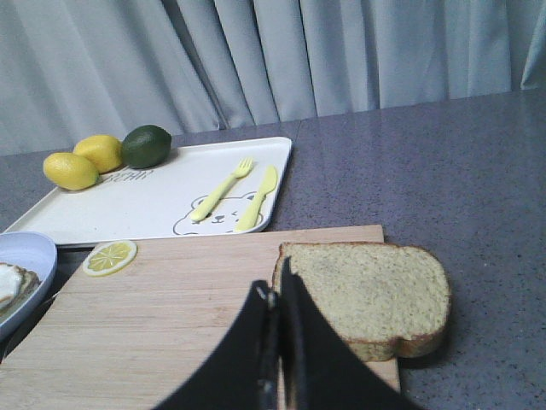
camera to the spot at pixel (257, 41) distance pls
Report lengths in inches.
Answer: 28.3 in
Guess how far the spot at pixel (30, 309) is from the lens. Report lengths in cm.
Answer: 41.1 cm
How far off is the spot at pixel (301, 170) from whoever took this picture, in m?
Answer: 0.600 m
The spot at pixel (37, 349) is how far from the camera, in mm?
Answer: 370 mm
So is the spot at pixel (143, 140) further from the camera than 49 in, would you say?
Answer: no
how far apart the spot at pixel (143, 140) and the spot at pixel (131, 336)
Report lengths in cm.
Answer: 37.8 cm
